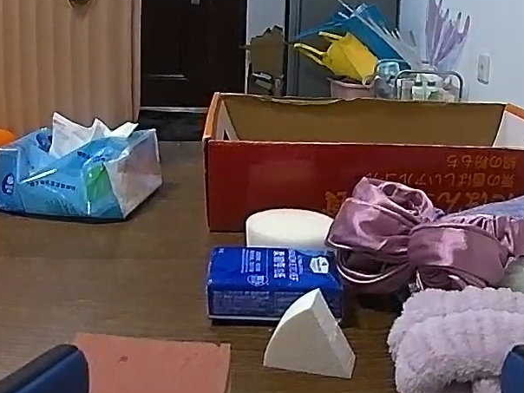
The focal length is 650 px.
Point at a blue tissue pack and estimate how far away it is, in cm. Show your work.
Pixel: (254, 284)
Opposite edges: (206, 283), (341, 288)
Apparent size = √((341 - 206)² + (288 - 283)²) = 135 px
Actual size ≈ 7.3 cm
Depth = focal length × actual size / apparent size = 650 × 7.3 / 135 = 35.1 cm
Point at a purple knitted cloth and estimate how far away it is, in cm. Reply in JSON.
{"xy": [452, 342], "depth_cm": 26.6}
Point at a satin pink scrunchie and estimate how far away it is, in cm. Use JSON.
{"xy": [389, 236], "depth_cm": 36.0}
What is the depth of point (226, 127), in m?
0.633
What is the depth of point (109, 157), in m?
0.510
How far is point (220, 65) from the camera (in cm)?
488.5
